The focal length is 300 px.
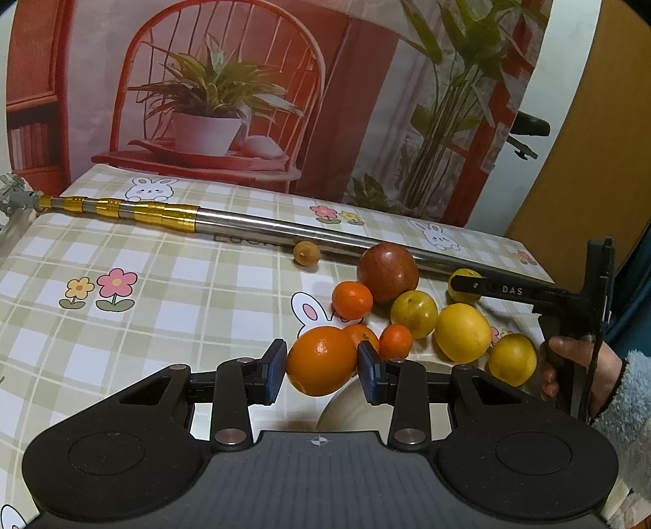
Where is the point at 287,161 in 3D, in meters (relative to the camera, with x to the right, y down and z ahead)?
(-0.068, -0.236, 0.606)

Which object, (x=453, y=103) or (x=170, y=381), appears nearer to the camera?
(x=170, y=381)

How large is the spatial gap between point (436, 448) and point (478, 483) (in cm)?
1.6

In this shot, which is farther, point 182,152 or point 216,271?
point 182,152

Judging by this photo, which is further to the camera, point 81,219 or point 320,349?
point 81,219

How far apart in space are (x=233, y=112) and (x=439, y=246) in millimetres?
447

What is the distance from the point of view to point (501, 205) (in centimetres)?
108.2

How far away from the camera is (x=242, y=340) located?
0.775 ft

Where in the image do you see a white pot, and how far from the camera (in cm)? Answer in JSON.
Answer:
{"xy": [206, 130], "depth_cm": 51.7}

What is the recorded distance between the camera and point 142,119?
0.465 metres

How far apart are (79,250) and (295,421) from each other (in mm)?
273

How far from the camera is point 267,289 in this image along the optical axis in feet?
0.945

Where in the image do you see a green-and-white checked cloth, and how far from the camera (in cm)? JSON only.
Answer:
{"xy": [171, 281], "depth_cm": 26.0}

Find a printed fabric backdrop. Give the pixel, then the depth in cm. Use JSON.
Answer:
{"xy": [366, 102], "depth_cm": 54.1}

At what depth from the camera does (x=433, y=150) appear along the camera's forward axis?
2.083ft

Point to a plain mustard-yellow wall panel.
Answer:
[582, 134]

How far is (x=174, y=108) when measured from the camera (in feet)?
1.538

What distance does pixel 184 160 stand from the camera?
547 mm

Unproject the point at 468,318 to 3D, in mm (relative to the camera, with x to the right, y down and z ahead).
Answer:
(140, 41, 259)

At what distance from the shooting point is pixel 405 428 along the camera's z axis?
0.064 metres

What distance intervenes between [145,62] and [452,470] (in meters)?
0.646
